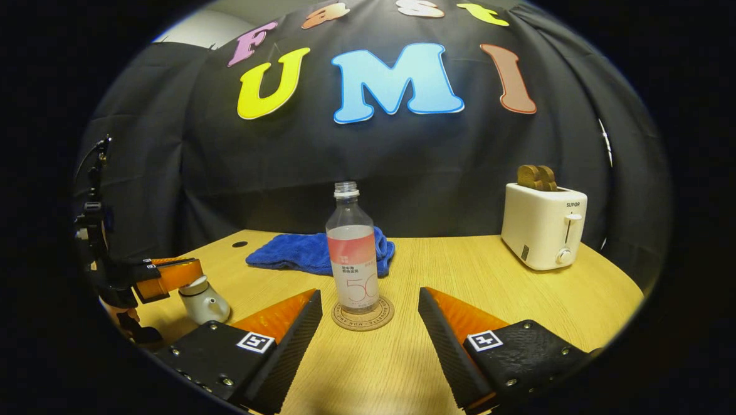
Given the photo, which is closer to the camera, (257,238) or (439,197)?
(439,197)

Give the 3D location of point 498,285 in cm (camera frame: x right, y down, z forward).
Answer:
(21.9, 14.9, 25.8)

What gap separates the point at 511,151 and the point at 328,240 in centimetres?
51.6

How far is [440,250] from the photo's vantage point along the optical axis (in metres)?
0.448

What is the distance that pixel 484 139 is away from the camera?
16.98 inches

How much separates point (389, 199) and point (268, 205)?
0.431 metres

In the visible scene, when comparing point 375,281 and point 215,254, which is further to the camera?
point 215,254

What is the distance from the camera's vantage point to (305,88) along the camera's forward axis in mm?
516

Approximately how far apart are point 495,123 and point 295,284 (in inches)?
25.24

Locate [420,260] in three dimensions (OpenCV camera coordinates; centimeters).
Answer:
(11.5, 13.1, 40.9)

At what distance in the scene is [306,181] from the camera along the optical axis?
0.594 meters

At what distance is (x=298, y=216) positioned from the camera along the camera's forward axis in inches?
25.12

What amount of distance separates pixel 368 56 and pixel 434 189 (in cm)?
50.8

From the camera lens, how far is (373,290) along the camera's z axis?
9.72 inches

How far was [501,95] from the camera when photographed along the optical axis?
1.241 ft

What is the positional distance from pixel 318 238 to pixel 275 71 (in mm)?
706

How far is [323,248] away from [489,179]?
465mm

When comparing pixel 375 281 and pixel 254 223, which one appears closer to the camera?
pixel 375 281

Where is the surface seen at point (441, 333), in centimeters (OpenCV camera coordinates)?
(4.0, 7.9, 8.4)

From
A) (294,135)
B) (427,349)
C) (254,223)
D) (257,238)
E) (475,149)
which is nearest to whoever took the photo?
(427,349)

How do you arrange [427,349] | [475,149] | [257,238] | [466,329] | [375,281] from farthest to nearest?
[257,238]
[475,149]
[375,281]
[427,349]
[466,329]

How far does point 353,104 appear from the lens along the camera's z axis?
0.498 metres

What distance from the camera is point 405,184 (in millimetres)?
522
